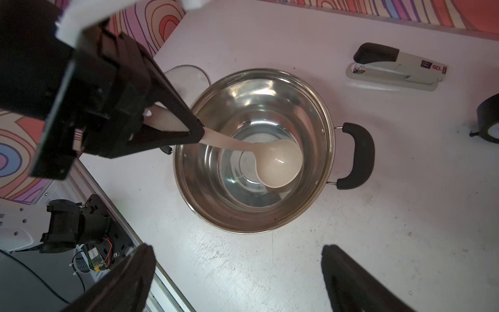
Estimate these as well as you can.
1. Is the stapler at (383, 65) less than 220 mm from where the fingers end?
Nope.
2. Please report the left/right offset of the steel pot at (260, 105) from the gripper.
Right 39 mm.
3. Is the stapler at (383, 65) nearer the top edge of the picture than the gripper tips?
Yep.
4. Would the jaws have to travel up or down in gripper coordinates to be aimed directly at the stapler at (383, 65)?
Up.
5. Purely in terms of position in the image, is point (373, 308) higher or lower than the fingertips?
Lower.
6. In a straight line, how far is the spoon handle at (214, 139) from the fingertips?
121 mm.
